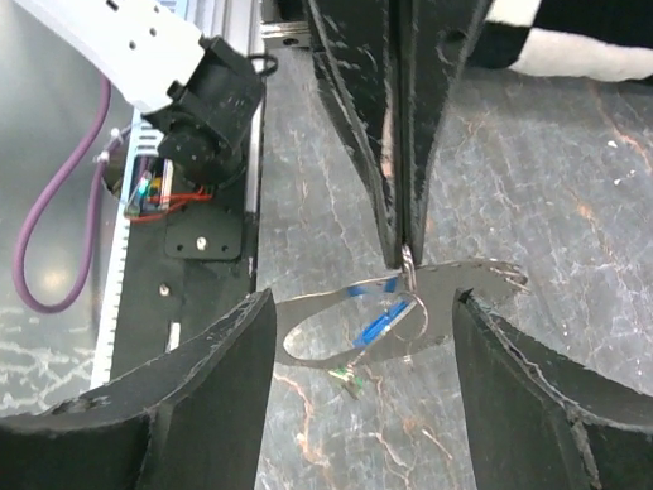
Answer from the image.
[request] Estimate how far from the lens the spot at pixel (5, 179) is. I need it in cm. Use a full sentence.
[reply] From the lens, the spot at pixel (5, 179) is about 53.3 centimeters away.
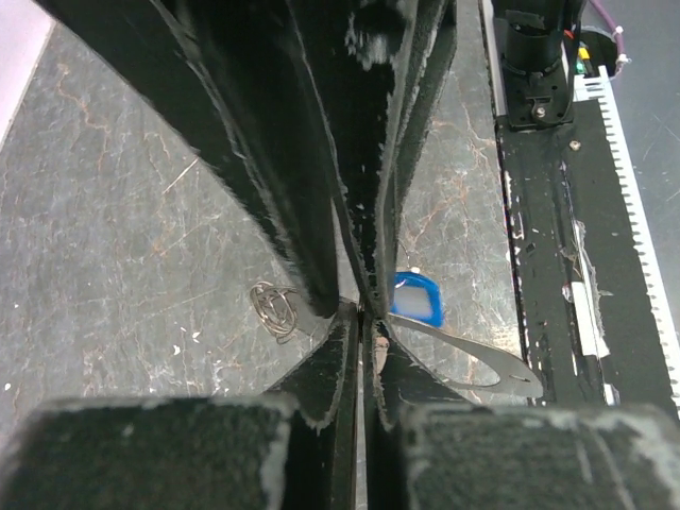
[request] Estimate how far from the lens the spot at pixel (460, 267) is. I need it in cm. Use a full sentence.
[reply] From the lens, the spot at pixel (460, 267) is about 45.7 centimeters away.
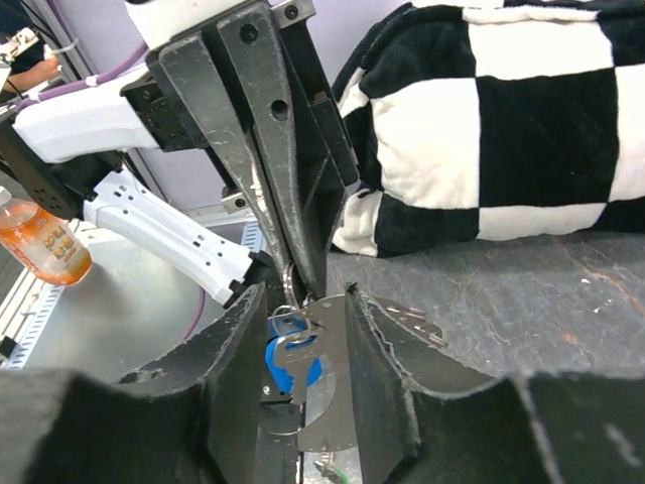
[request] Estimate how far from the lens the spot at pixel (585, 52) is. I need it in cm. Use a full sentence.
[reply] From the lens, the spot at pixel (585, 52) is about 48.8 centimeters away.
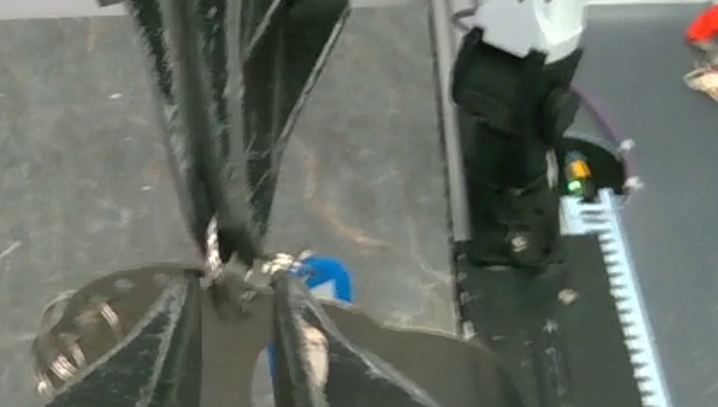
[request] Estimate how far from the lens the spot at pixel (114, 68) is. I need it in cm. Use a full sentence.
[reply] From the lens, the spot at pixel (114, 68) is about 77.7 centimeters away.
